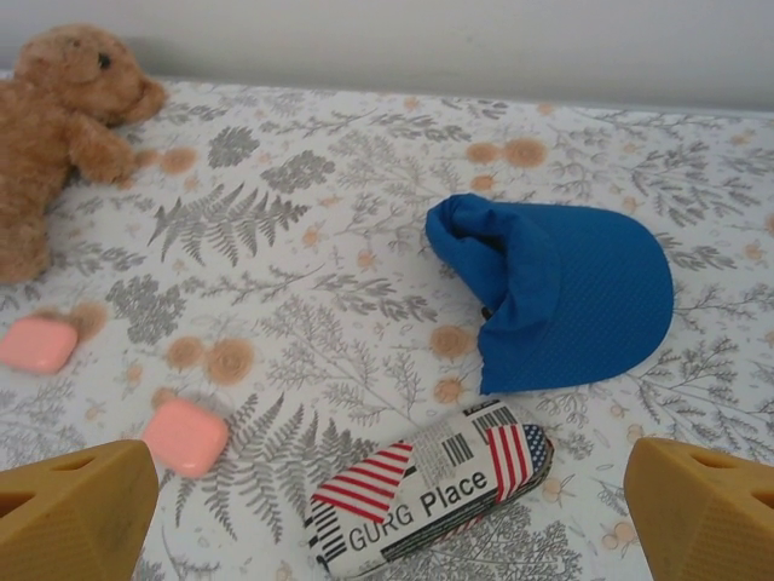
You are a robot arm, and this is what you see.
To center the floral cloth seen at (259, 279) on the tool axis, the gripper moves 11.4 centimeters to the left and 10.5 centimeters down.
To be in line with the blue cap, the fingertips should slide 12.9 centimeters to the right.
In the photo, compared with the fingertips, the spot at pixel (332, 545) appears lower.
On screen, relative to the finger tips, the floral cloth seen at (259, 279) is higher.
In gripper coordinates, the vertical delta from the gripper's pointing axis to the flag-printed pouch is 16.4 centimeters down.
